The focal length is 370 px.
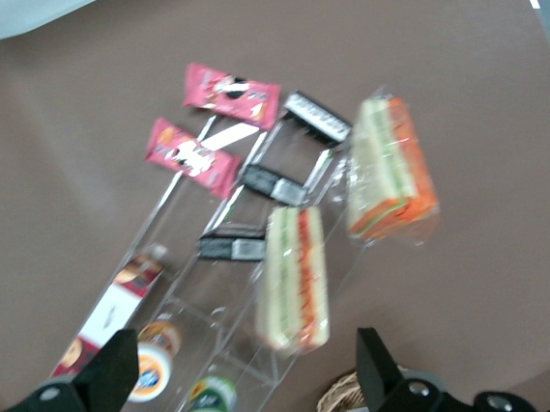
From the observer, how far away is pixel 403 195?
0.317 m

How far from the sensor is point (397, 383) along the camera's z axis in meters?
0.100

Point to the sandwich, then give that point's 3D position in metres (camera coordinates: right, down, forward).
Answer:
[294, 276], at (0.018, 0.064, 0.341)

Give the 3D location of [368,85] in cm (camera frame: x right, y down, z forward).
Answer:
(13.8, -17.9, 54.8)

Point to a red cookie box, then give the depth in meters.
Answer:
(116, 305), 0.436 meters

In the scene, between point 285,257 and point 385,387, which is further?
point 285,257

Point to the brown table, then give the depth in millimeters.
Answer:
(76,165), 533 millimeters

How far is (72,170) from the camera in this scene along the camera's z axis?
0.533m

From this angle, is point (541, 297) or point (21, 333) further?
point (541, 297)

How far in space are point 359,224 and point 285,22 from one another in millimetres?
338

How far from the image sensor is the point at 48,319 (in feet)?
1.780

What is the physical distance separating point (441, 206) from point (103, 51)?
1.787 ft

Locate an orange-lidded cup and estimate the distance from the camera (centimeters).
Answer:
(154, 363), 38.3 centimeters

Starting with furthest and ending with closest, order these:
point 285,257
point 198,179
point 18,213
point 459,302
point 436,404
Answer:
point 459,302 → point 18,213 → point 198,179 → point 285,257 → point 436,404

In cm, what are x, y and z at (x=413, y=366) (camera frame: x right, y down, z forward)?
(21.3, 24.8, 57.3)

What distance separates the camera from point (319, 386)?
567mm

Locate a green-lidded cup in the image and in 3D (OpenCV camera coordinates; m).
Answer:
[207, 406], at (-0.064, 0.191, 0.352)

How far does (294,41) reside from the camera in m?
0.539

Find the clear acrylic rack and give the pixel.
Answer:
[203,290]

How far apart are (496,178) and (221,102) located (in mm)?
425

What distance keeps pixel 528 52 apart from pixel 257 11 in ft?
1.349

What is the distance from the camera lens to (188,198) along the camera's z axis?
0.543 meters

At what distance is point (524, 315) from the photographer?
1.897 ft
